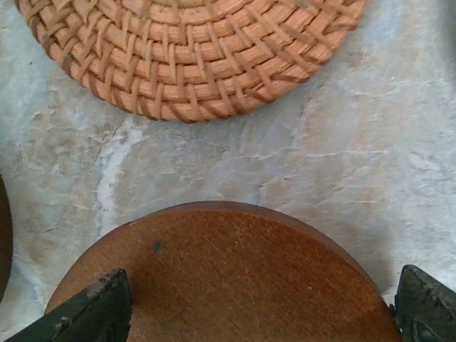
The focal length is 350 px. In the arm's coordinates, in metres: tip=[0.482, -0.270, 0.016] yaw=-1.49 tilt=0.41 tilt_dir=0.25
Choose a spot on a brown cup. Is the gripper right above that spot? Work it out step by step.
Brown cup: pixel (232, 312)
Going straight down, the gripper lands at: (263, 286)
Gap right in the image ≈ -0.008 m
Gap up in the image ≈ -0.005 m
Image right, in the arm's axes = (cos(yaw), sin(yaw)) = (cos(-1.49), sin(-1.49)) = (0.081, -0.997)
Image up, in the arm's axes = (-sin(yaw), cos(yaw)) = (0.997, 0.081)
Move = gap right × image right + gap up × image up = -0.008 × (0.081, -0.997) + (-0.005) × (0.997, 0.081) = (-0.006, 0.008) m
Goal = tip + move = (0.482, -0.270) + (-0.006, 0.008) = (0.476, -0.262) m
Length of the move = √((-0.006)² + 0.008²) = 0.010 m
Lined up (within 0.02 m)? 0.010 < 0.02, so yes
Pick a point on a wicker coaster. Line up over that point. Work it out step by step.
Wicker coaster: pixel (192, 19)
Going straight down, the gripper lands at: (263, 286)
Gap right in the image ≈ -0.018 m
Gap up in the image ≈ 0.072 m
Image right, in the arm's axes = (cos(yaw), sin(yaw)) = (cos(-1.49), sin(-1.49)) = (0.081, -0.997)
Image up, in the arm's axes = (-sin(yaw), cos(yaw)) = (0.997, 0.081)
Move = gap right × image right + gap up × image up = -0.018 × (0.081, -0.997) + 0.072 × (0.997, 0.081) = (0.070, 0.024) m
Goal = tip + move = (0.482, -0.270) + (0.070, 0.024) = (0.552, -0.246) m
Length of the move = √(0.070² + 0.024²) = 0.074 m
Lined up to begin with (within 0.02 m)? 0.074 ≥ 0.02, so no
